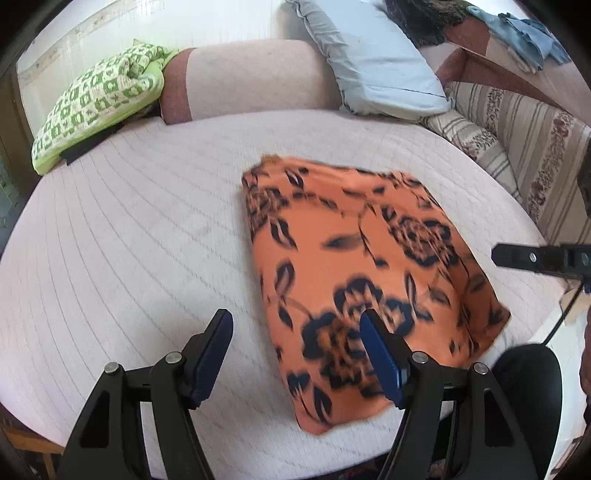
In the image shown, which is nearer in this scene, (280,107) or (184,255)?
(184,255)

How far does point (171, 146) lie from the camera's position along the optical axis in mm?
388

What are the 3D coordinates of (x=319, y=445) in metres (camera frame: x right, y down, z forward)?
(0.020, 0.159, 0.137)

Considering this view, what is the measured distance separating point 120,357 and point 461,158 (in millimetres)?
750

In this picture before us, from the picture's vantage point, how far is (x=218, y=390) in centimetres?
16.2

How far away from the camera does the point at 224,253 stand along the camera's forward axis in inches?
9.71

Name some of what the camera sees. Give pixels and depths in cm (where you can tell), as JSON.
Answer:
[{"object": "pale quilted bed cover", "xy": [129, 229], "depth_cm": 25.9}, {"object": "striped flowered cushion", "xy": [517, 148]}, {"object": "light blue pillow", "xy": [373, 59]}, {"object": "pinkish bolster", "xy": [255, 78], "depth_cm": 45.5}]

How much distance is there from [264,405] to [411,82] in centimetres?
72.6

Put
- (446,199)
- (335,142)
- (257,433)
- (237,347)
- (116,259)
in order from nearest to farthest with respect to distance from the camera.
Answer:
1. (257,433)
2. (237,347)
3. (116,259)
4. (446,199)
5. (335,142)

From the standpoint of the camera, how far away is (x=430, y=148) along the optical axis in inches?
16.85

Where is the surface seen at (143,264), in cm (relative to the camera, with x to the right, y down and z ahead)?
(-18.3, 1.3, 23.0)

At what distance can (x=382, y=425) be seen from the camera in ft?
0.478

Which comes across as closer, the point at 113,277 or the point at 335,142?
the point at 113,277

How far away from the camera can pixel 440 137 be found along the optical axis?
1.579 feet

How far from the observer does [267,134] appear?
0.406m

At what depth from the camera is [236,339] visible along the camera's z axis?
0.191 m

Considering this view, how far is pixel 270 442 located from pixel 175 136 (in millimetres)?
573

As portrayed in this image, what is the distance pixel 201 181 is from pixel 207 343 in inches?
11.92
